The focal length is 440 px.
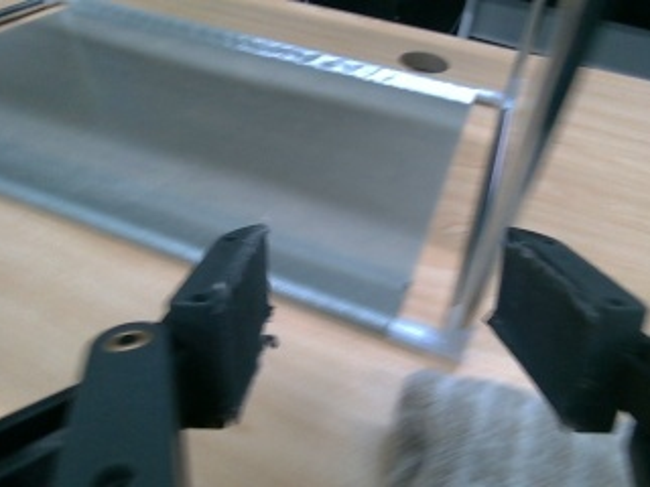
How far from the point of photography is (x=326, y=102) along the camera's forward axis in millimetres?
363

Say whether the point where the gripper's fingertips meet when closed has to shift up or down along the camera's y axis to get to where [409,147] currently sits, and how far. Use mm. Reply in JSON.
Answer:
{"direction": "up", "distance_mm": 78}

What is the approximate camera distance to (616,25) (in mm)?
1383

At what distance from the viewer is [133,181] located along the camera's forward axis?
11.08 inches

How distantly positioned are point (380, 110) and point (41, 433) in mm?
333

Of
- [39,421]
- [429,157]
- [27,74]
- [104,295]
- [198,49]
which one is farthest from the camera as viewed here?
[198,49]

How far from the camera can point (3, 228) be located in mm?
248

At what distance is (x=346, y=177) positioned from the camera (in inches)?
11.57

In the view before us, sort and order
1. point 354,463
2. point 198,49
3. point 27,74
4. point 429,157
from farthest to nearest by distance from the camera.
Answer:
point 198,49
point 27,74
point 429,157
point 354,463

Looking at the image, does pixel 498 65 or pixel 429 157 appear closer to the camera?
pixel 429 157

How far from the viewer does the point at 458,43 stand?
0.47 m

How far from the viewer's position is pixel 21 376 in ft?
0.62

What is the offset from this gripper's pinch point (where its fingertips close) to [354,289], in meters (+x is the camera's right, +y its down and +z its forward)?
(0.001, 0.017, 0.117)

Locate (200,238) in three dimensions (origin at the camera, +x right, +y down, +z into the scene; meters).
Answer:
(-0.069, -0.003, 0.249)

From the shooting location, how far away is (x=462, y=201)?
0.923ft

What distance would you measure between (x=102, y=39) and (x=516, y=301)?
46.5cm

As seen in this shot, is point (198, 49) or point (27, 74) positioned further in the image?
point (198, 49)

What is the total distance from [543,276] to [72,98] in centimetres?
37.4

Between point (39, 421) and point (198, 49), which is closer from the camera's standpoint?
point (39, 421)

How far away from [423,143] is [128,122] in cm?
21.6

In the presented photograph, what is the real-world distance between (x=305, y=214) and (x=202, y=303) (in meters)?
0.20

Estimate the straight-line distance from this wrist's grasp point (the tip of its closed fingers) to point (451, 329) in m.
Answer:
0.12

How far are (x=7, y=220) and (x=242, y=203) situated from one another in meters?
0.13

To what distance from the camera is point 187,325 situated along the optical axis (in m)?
0.07

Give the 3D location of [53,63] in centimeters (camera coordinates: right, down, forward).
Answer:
(-23.0, -15.3, 38.5)

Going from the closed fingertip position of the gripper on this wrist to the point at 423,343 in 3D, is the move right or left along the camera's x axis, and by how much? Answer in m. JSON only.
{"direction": "right", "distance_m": 0.032}

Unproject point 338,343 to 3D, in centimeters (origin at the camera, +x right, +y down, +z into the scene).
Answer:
(0.6, 4.7, 20.6)
